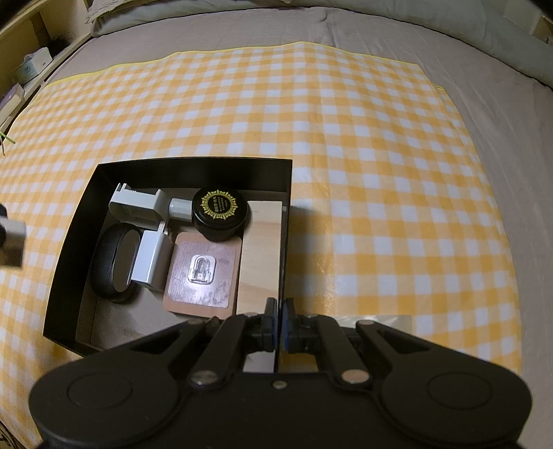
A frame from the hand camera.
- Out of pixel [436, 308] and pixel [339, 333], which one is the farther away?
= pixel [436, 308]
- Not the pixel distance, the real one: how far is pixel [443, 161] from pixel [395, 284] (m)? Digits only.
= 0.197
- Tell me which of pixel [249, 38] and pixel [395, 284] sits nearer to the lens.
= pixel [395, 284]
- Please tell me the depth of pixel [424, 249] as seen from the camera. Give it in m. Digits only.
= 0.234
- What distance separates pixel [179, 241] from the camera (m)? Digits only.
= 0.220
